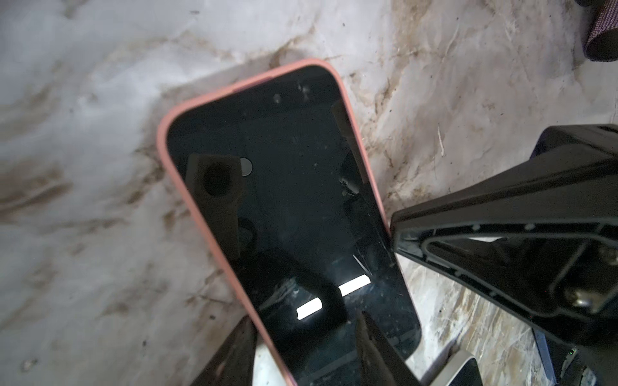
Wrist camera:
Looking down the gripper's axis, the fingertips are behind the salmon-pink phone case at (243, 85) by 31 millimeters.
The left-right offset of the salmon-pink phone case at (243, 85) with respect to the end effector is 22 millimeters left.
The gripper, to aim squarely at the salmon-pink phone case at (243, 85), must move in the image up.
